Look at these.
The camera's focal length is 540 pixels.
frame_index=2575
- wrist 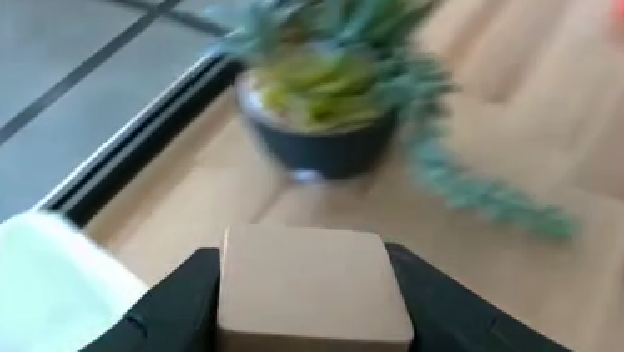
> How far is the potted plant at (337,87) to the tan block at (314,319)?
0.216 meters.
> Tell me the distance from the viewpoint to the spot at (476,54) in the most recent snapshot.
0.416 meters.
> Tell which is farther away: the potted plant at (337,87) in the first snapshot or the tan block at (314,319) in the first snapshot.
The potted plant.
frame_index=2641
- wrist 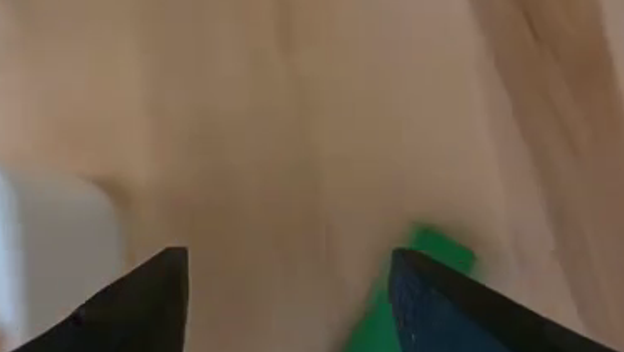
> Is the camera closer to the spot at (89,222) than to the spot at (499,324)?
No.
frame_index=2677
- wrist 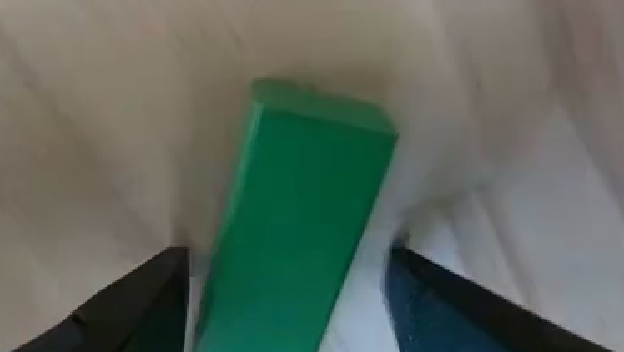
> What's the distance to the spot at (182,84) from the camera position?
0.093 meters.
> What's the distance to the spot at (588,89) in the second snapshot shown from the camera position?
0.204 meters.
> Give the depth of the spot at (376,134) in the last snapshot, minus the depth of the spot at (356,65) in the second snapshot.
-0.131 meters.
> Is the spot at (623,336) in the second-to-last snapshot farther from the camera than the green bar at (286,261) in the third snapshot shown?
Yes.
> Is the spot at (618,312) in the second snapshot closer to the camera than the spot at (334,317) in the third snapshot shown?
No.
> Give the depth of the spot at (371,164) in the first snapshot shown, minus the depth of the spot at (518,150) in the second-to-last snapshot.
0.132 meters.
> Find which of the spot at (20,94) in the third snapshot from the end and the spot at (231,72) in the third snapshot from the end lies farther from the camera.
The spot at (20,94) in the third snapshot from the end.
